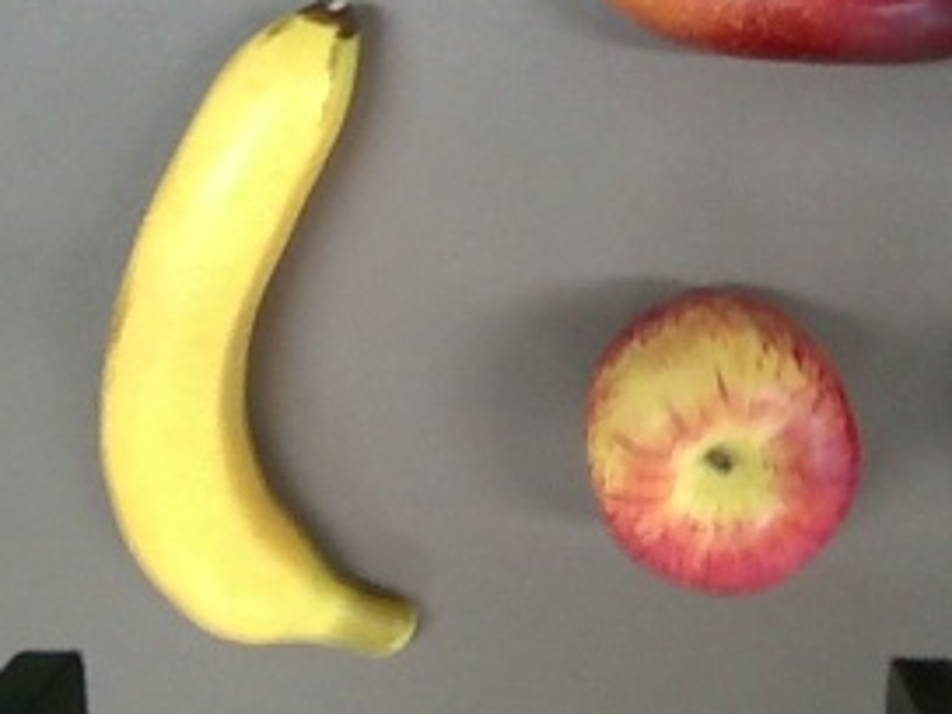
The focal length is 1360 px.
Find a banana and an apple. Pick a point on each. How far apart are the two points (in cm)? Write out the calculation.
Banana: at (229, 348), depth ≈ 36.9 cm
Apple: at (722, 442), depth ≈ 33.7 cm
Gap across the image ≈ 13.2 cm
Depth gap = 36.9 − 33.7 = 3.2 cm
Total distance = √(gap across the image² + depth gap²) = √(13.2² + 3.2²) = 13.6 cm
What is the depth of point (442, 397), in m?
0.404
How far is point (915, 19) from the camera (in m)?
0.328
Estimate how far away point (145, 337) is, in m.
0.363
